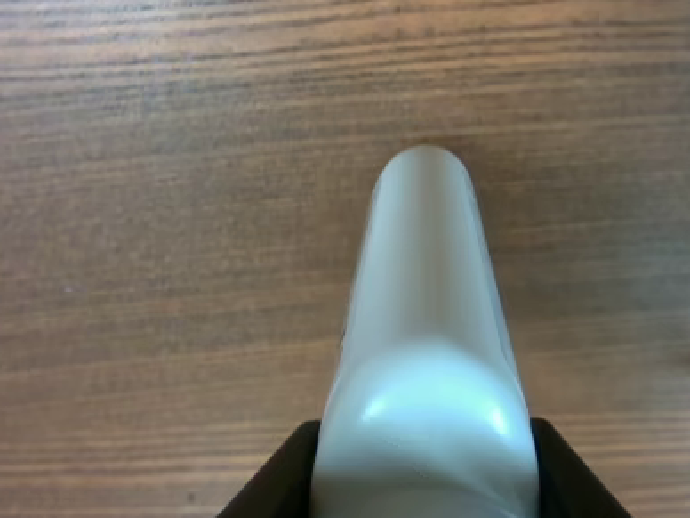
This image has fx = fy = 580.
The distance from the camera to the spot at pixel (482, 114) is 15 cm.
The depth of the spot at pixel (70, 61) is 15 cm.
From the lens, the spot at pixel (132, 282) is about 18 cm away.
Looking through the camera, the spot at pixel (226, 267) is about 18 cm away.
